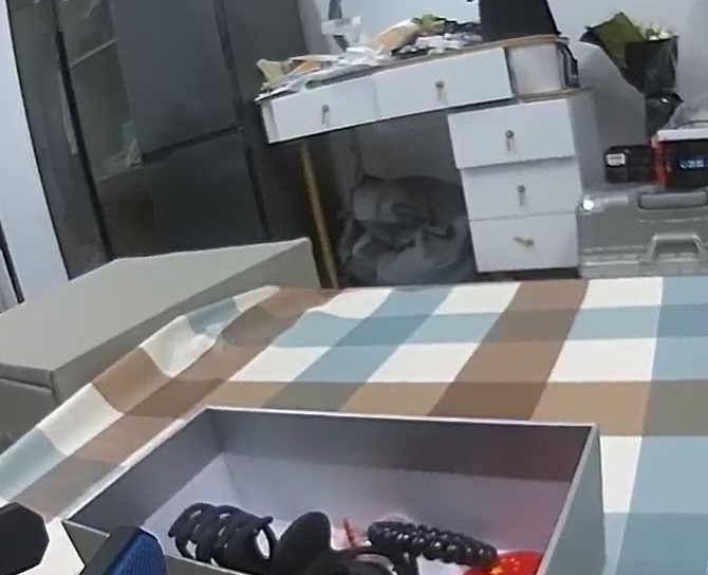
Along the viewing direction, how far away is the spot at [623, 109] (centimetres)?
187.7 cm

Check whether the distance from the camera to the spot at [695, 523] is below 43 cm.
Yes

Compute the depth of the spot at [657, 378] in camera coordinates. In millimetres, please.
354 mm

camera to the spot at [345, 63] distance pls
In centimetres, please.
188.9 cm

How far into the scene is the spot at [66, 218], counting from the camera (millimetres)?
2794 mm

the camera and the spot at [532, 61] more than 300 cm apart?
No

